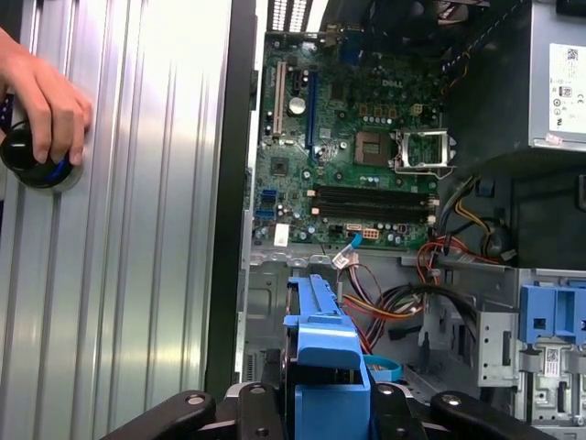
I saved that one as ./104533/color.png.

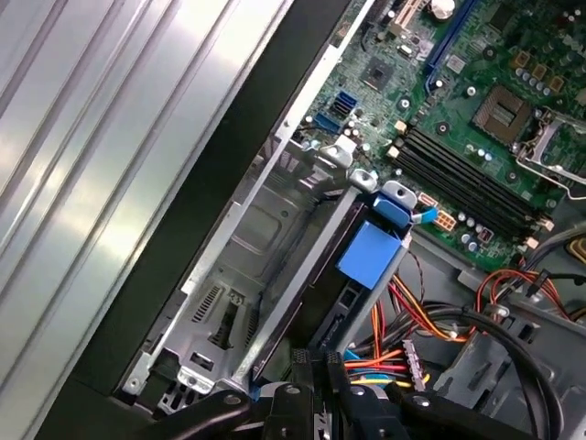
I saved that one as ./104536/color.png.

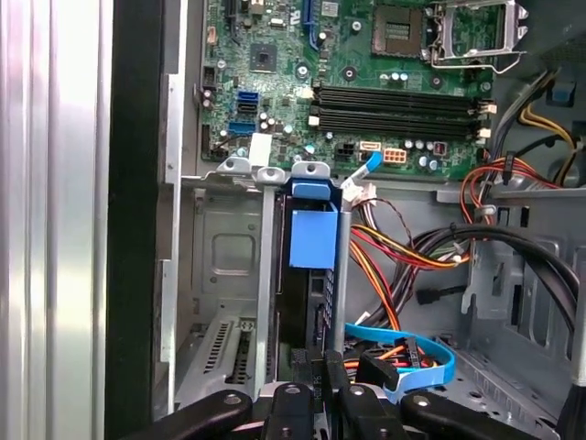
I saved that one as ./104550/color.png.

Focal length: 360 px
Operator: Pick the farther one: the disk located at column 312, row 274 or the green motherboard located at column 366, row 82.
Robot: The green motherboard is further away.
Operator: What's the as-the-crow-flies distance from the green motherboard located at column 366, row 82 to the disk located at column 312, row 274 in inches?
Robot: approx 7.8 inches
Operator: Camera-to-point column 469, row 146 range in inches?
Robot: 12.2 inches or so.
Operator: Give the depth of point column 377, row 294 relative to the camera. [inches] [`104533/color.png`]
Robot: It's roughly 17.5 inches from the lens.
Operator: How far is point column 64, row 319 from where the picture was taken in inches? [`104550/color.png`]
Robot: That's 12.4 inches.
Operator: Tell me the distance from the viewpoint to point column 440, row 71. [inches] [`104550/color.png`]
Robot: Roughly 11.9 inches from the viewpoint.
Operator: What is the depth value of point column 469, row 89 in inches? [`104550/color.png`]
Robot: Roughly 12.0 inches from the viewpoint.
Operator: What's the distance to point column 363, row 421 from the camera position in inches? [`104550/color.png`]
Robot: The camera is 3.6 inches from point column 363, row 421.
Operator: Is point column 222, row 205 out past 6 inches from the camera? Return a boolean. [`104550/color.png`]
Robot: True
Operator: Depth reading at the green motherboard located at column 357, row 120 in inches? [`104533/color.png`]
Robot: Roughly 17.3 inches.
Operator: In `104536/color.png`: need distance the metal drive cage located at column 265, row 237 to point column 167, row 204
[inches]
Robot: I get 3.6 inches.
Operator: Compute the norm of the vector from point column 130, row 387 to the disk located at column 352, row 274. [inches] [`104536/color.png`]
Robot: They're about 4.3 inches apart.
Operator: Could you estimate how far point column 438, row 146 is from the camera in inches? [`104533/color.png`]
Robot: About 17.3 inches.
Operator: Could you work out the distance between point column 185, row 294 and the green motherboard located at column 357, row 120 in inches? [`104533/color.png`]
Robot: Approximately 11.6 inches.
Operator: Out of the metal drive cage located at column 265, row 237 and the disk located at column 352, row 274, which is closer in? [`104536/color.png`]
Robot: Going with the disk.
